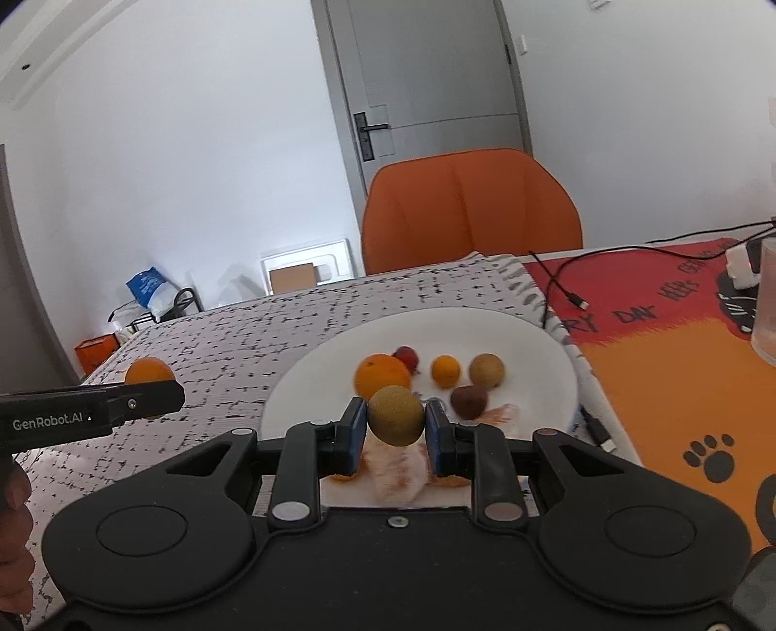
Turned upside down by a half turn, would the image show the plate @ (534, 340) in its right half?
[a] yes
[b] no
[b]
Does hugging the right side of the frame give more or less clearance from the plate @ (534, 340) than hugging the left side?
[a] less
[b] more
[a]
